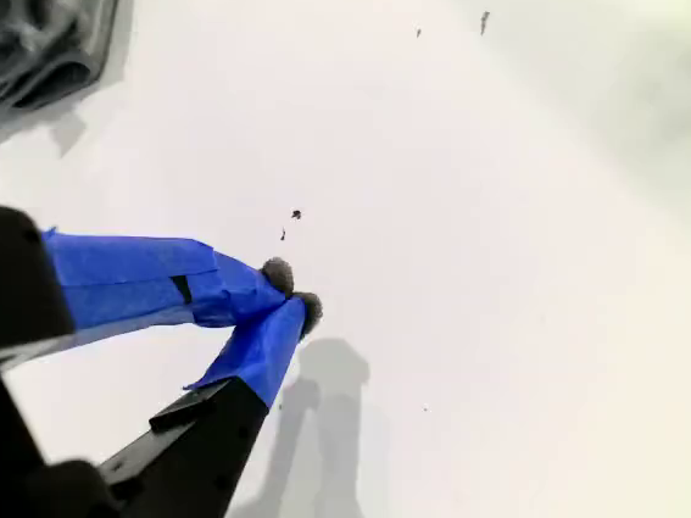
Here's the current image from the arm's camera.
> Find the distance between the spot at (161, 120) and the camera.
About 9.7 inches.
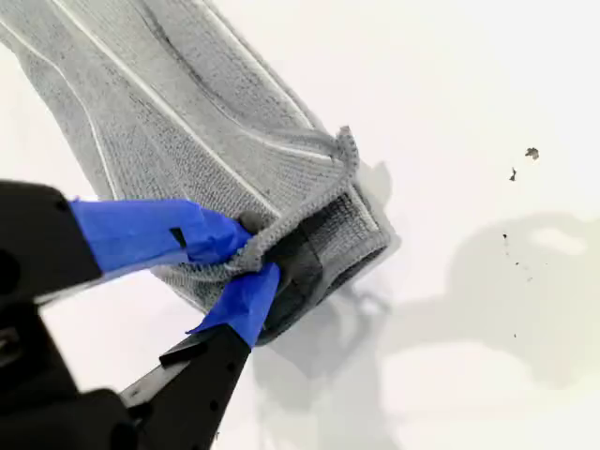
> Find the distance between the spot at (396, 221) and the camera.
About 6.9 inches.
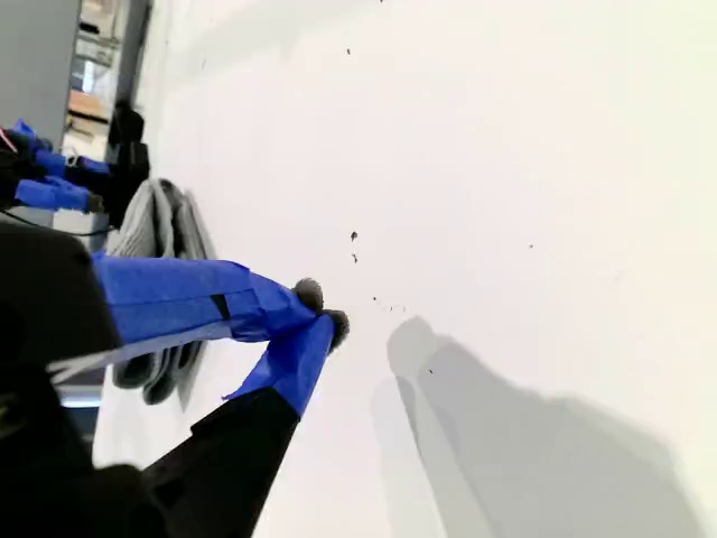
> Find the distance between the spot at (615, 476) and the camera.
About 4.0 inches.
